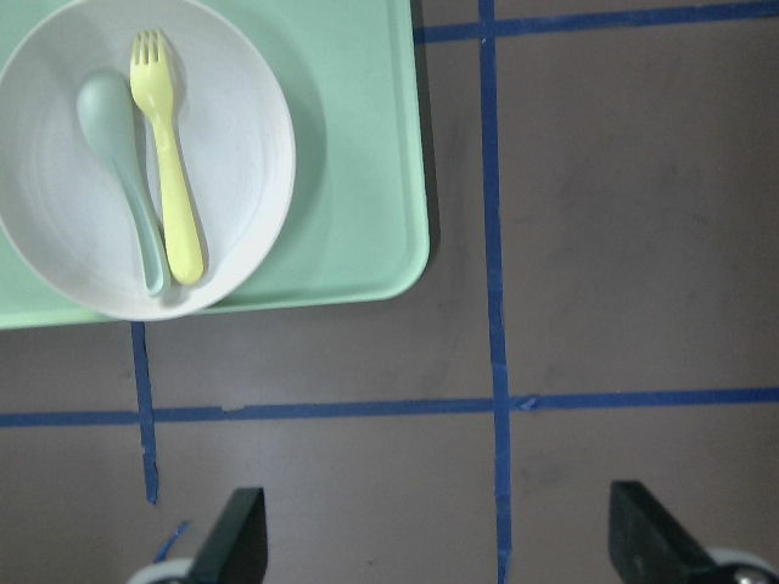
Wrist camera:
**What's the planar correction from the current tool axis to the plate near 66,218?**
left 23.4 cm, up 8.5 cm

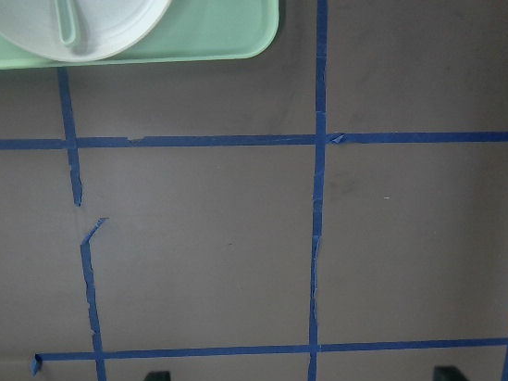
**What's the planar correction from the current tool axis to the plate near 110,25?**
left 15.6 cm, up 21.2 cm

